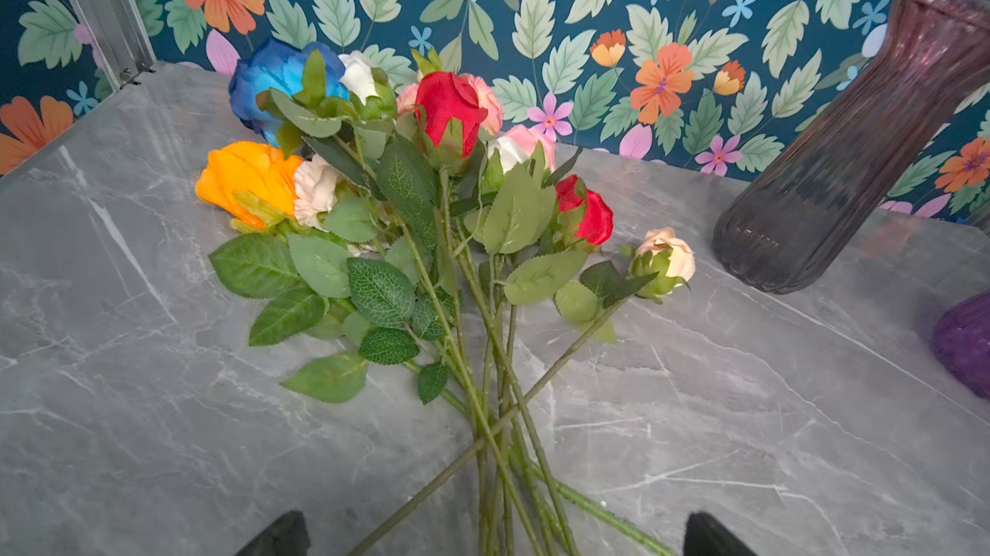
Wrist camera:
> how far in front of the tool tip is the smoky mauve vase seen at (957, 37), along the approach
21.8 centimetres.
> Would moving the gripper 50 centimetres in its pointing direction leave it still before the larger red rose seen at (445, 95)? (yes/no)
No.
> Lateral offset, tool tip to the smoky mauve vase seen at (957, 37)?
27.7 centimetres right.
> Relative to the gripper, how far over to the left or right is the larger red rose seen at (445, 95)?
3.9 centimetres left.
> For the gripper to line up with the larger red rose seen at (445, 95), what vertical move in the tool frame is needed?
9.3 centimetres up.
